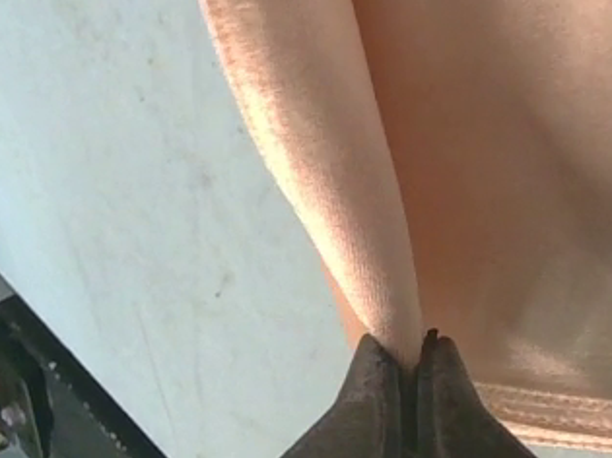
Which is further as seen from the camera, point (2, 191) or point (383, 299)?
point (2, 191)

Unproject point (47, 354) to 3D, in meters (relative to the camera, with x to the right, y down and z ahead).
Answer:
(-0.116, 0.058, 0.400)

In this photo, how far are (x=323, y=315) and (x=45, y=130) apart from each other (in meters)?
0.14

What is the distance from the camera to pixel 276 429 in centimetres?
24.8

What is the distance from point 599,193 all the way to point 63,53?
183 mm

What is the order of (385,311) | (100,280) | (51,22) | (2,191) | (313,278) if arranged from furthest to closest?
(2,191), (100,280), (51,22), (313,278), (385,311)

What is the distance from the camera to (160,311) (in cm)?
28.0

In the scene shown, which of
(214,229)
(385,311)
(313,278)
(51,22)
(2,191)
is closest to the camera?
(385,311)

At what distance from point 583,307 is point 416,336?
2.9 cm

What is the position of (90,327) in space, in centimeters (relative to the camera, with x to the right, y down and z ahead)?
(-8.2, 3.8, 33.8)

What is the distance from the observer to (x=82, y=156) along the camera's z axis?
0.915 ft

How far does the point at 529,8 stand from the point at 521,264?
0.145 feet

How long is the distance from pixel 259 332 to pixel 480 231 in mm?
99

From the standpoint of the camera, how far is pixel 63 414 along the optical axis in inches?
16.34

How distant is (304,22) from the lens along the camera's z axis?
14.2cm

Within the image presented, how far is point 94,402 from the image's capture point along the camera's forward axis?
376 millimetres

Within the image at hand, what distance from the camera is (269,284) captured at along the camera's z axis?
0.22 m

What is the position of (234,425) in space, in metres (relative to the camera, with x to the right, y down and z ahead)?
(-0.022, 0.063, 0.270)

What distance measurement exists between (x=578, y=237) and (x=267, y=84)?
5.9 cm

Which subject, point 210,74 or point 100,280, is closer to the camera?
point 210,74

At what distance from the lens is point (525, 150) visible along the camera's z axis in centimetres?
13.4

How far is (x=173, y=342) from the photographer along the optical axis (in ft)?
0.92

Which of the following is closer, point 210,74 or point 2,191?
point 210,74
